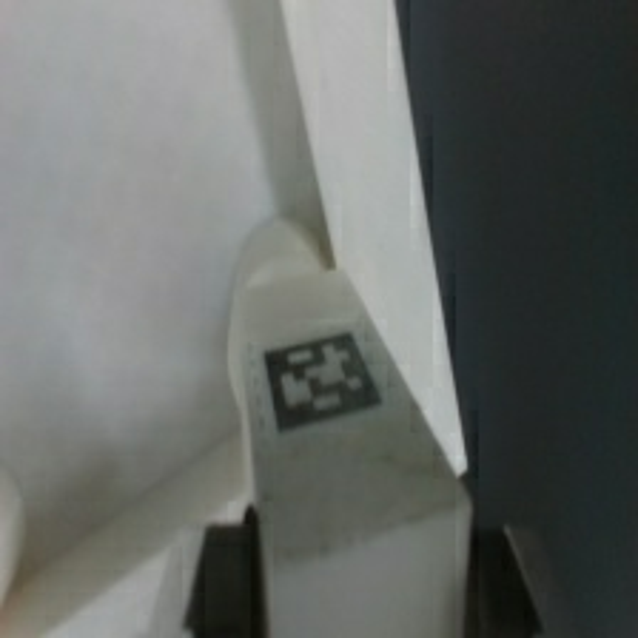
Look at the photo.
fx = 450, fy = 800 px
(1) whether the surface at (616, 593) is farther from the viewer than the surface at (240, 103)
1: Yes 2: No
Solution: 1
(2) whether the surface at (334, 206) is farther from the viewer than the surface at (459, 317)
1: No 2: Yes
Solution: 1
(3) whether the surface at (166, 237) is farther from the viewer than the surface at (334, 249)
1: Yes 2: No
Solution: 1
